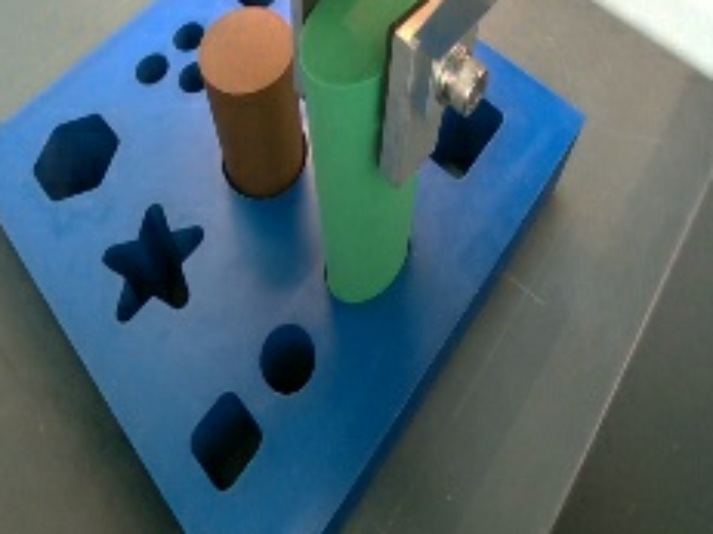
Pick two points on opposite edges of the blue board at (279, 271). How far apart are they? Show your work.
Physical size ≈ 23.5 cm
Edge pixels: (29, 106), (434, 373)
Apparent size = sqrt((434 - 29)^2 + (373 - 106)^2) = 485 px
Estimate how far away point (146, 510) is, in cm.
20.0
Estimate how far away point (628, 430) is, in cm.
21.1
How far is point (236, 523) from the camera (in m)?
0.173
